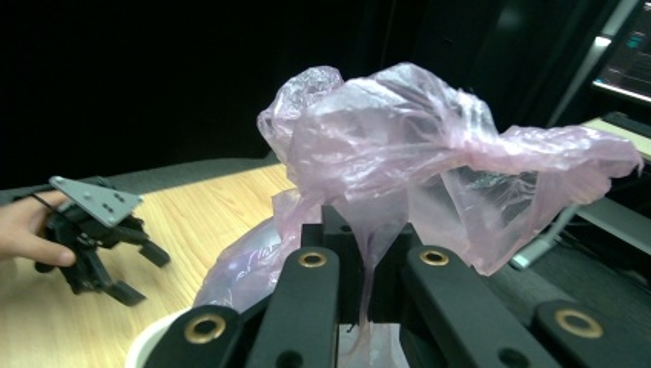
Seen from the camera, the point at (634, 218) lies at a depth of 1.65 meters.
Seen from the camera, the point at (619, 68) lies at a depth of 1.44 meters.
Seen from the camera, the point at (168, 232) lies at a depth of 0.54 meters.
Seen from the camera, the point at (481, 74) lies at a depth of 1.59 meters.
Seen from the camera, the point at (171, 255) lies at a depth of 0.51 meters.
